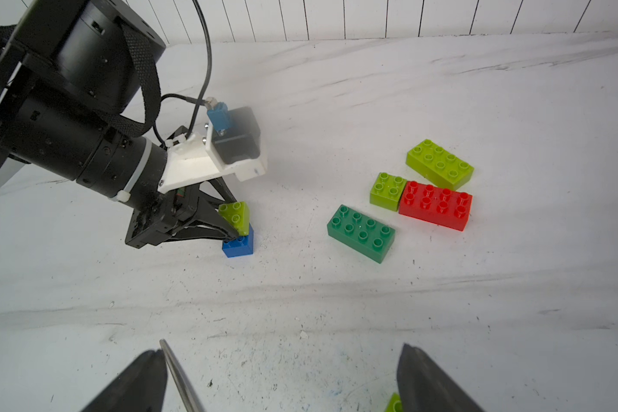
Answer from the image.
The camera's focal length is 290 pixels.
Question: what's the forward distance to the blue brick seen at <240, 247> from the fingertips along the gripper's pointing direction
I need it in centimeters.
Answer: Looks like 20.9 cm.

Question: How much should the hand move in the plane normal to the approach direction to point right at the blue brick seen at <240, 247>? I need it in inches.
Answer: Move the gripper 1.8 in to the left and 4.1 in down.

